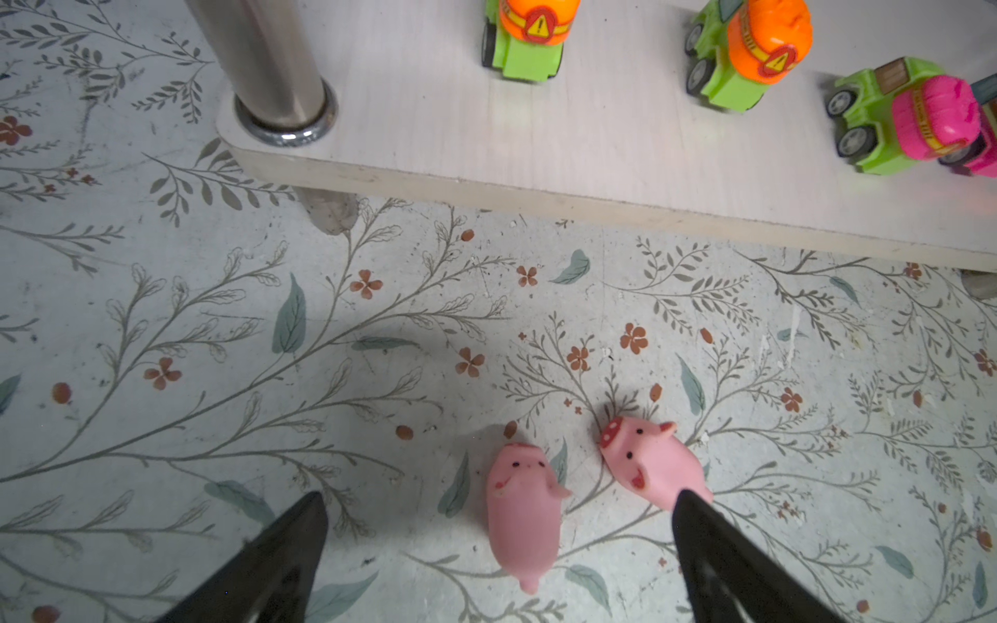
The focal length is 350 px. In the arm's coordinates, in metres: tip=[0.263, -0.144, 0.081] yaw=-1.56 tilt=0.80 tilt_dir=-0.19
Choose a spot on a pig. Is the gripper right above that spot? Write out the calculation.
Pig: pixel (524, 496)
Going straight down, the gripper lands at: (465, 481)
Error right in the picture: about 0.021 m
Error up in the picture: about -0.003 m
Picture right, in the arm's axes = (cos(yaw), sin(yaw)) = (cos(-1.56), sin(-1.56)) = (0.011, -1.000)
Picture up, in the arm's axes = (-sin(yaw), cos(yaw)) = (1.000, 0.011)
Move = error right * picture right + error up * picture up = 0.021 * (0.011, -1.000) + (-0.003) * (1.000, 0.011) = (-0.003, -0.021) m
Target = tip + move = (0.263, -0.144) + (-0.003, -0.021) = (0.260, -0.165) m
Distance to move = sqrt((-0.003)^2 + (-0.021)^2) = 0.021 m
Lined up (within 0.02 m)? 0.021 >= 0.02, so no
